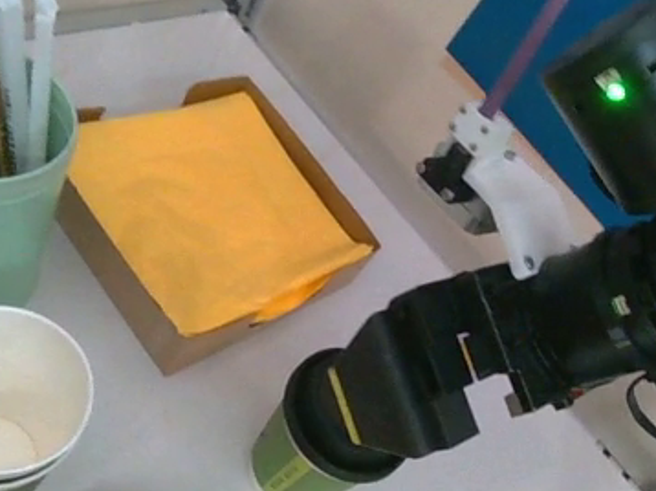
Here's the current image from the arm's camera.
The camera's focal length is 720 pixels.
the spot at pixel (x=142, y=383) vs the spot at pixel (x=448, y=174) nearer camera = spot at pixel (x=448, y=174)
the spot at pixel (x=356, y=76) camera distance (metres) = 0.820
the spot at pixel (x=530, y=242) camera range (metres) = 0.297
